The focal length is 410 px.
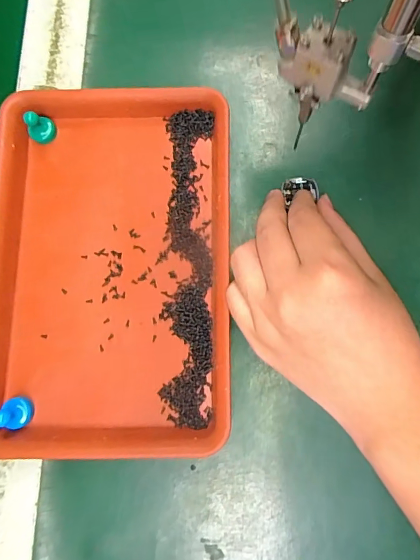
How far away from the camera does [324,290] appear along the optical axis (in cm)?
19.5

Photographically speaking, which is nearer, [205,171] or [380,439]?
[380,439]

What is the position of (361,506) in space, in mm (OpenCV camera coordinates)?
(93, 137, 256)

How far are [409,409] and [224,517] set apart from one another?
0.132 meters

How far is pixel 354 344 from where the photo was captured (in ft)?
0.669

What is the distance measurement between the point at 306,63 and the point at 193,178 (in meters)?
0.119

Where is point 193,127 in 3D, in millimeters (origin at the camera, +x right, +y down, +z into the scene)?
(-12, -109, 287)

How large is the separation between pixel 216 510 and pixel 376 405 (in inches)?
4.81

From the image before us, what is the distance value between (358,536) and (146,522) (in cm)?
12.8

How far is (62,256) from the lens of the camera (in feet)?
0.940

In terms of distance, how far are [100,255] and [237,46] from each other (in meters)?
0.188

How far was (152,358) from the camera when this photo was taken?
0.275 metres

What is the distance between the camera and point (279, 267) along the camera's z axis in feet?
0.707

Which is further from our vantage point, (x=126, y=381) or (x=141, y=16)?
(x=141, y=16)

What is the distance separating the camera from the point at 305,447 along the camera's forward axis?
0.262 meters

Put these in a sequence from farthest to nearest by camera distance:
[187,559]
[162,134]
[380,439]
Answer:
[162,134] > [187,559] > [380,439]

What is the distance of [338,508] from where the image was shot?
0.257m

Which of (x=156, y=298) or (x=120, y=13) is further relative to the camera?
(x=120, y=13)

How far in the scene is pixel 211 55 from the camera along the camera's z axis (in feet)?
0.982

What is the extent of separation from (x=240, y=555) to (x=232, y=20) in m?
0.367

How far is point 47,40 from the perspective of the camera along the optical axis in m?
0.312

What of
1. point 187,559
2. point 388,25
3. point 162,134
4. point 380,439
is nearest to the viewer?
point 388,25

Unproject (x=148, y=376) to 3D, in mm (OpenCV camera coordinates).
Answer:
(-39, 62, 274)
